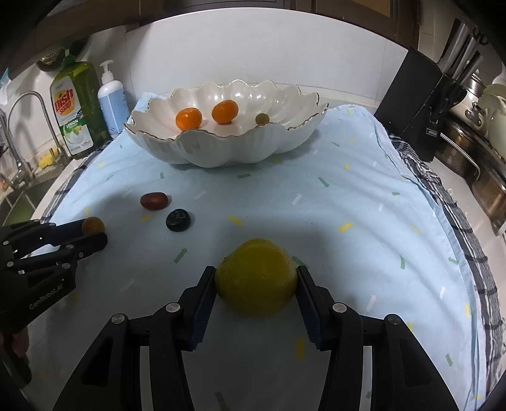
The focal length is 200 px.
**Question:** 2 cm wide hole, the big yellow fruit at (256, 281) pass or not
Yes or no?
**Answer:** No.

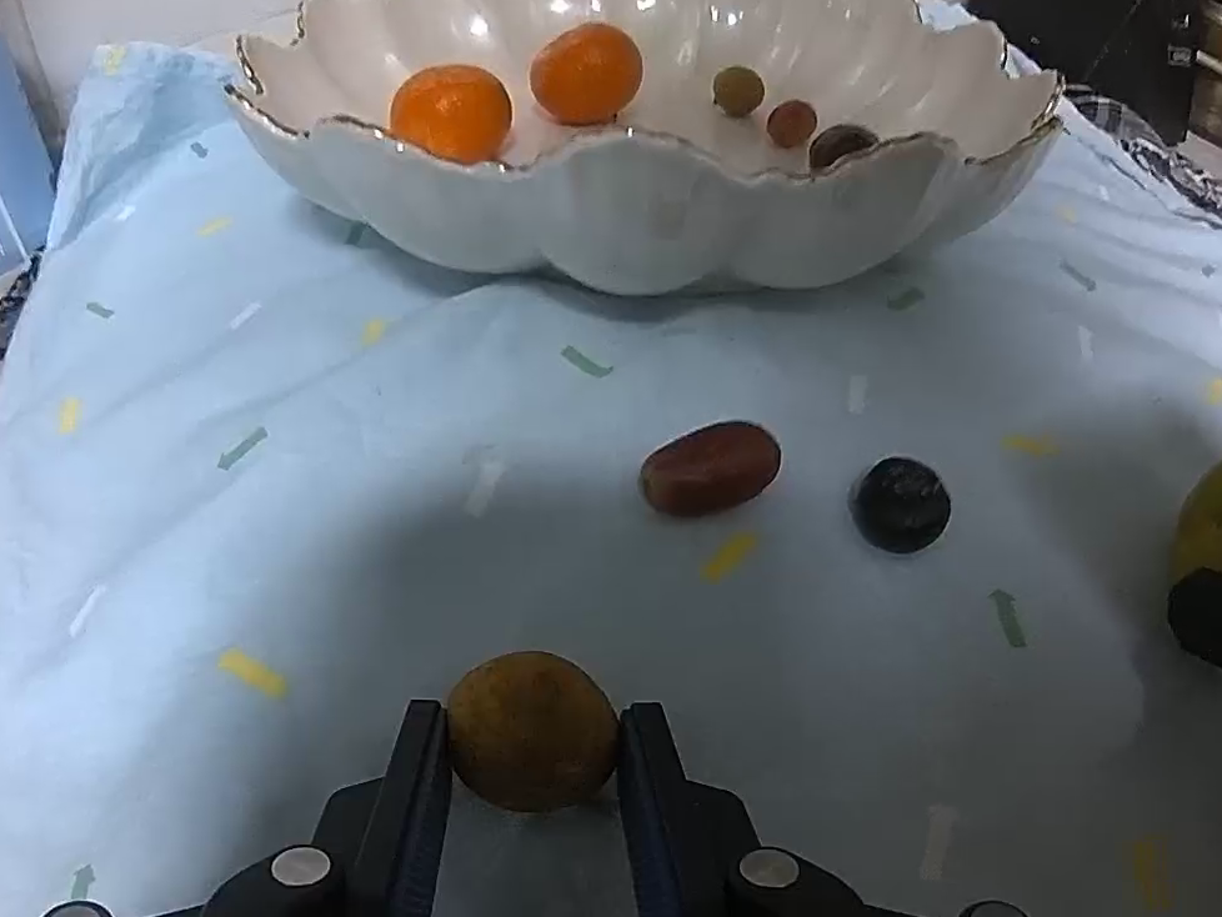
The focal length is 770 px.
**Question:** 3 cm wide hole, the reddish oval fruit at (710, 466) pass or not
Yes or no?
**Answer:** Yes.

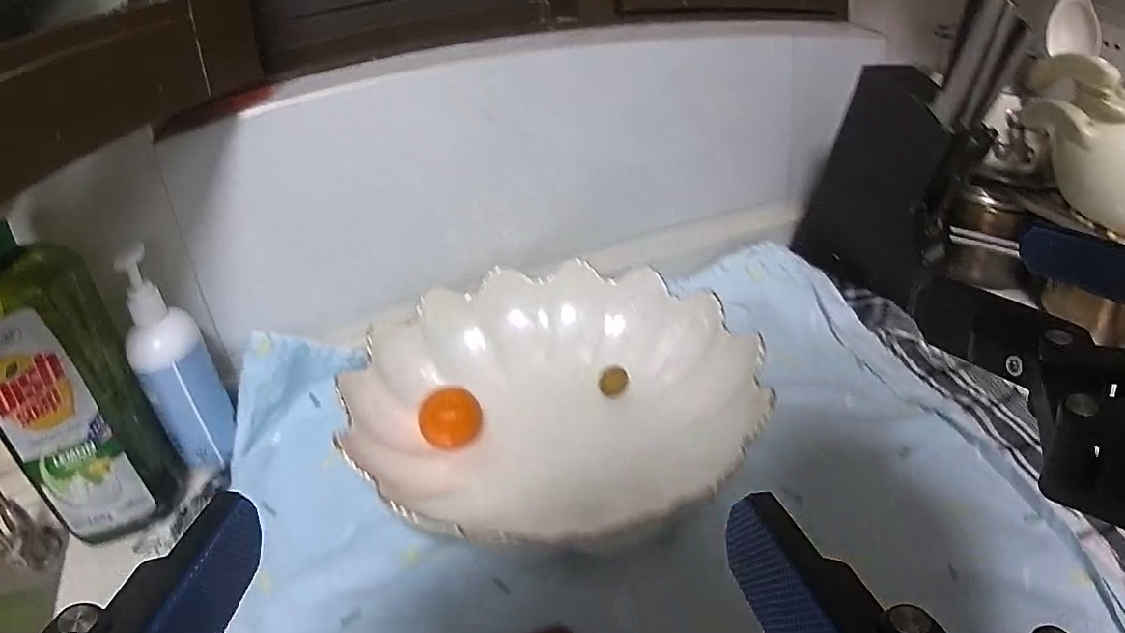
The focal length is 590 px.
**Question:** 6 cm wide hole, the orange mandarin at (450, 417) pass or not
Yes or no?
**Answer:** Yes.

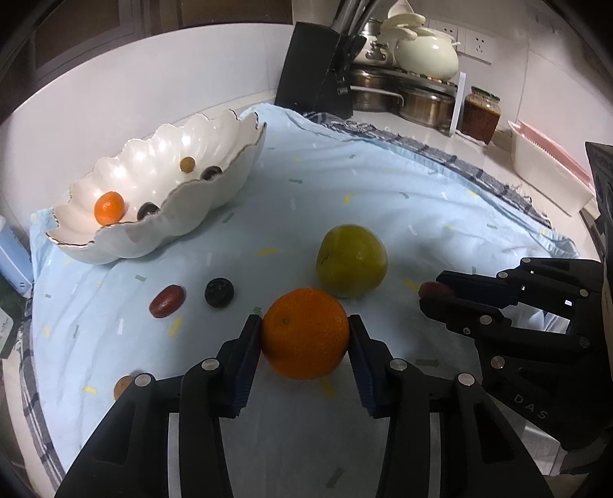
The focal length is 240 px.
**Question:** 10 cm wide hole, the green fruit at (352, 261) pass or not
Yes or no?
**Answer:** Yes.

